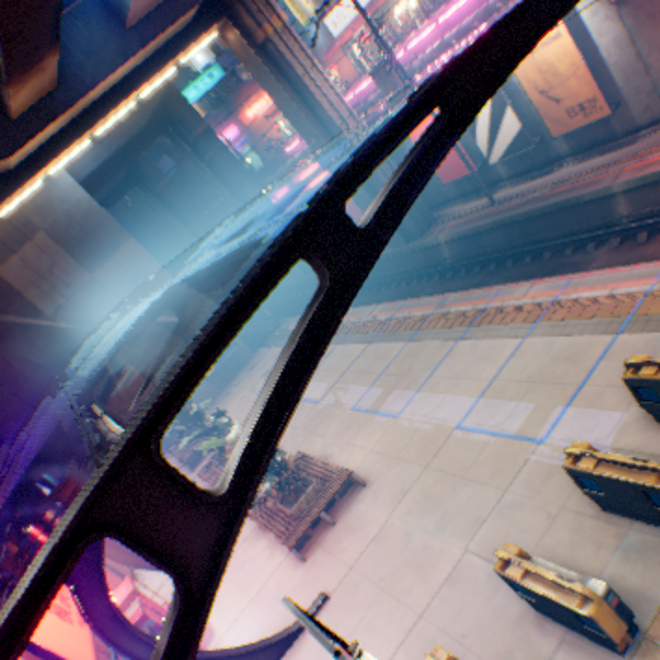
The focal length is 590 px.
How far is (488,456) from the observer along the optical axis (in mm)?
12939

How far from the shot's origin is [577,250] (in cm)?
2030

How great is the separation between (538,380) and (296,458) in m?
8.38

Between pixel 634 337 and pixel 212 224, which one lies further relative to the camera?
pixel 212 224

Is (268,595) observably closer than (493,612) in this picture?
No

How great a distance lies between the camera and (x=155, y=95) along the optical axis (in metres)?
38.8

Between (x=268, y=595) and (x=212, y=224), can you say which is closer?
(x=268, y=595)

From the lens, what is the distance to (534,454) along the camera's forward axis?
11865 mm

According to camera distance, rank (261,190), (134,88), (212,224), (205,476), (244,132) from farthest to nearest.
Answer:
(244,132)
(212,224)
(261,190)
(134,88)
(205,476)

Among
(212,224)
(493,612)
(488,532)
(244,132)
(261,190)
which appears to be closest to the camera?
(493,612)

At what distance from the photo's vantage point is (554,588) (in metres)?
7.54

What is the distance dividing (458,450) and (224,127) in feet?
171

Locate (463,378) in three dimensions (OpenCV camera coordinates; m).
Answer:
(3.82, 1.41, 16.43)

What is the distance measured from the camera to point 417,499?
13604mm

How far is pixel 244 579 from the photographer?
16.6 metres

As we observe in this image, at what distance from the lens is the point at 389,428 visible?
1730cm

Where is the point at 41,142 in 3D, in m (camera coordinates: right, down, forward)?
(-10.32, -6.60, 24.06)

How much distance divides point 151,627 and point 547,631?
9587mm

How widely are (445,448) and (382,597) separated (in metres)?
4.11

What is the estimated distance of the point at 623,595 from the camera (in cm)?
803

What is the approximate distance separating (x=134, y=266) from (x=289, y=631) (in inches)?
1001

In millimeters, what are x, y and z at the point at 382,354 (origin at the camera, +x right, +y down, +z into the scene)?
(2029, 999, 22159)

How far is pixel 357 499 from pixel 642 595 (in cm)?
859
